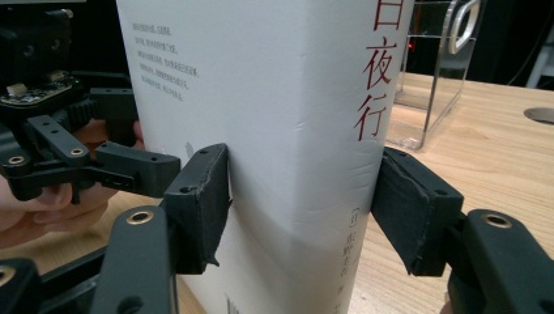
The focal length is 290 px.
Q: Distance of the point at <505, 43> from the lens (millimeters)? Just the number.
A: 1292
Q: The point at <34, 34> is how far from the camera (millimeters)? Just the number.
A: 167
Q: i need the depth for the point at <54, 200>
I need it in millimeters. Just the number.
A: 163
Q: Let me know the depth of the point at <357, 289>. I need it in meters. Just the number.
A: 0.187
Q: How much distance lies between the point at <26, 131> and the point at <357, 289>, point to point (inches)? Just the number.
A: 8.6
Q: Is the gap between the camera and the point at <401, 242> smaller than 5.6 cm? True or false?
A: False
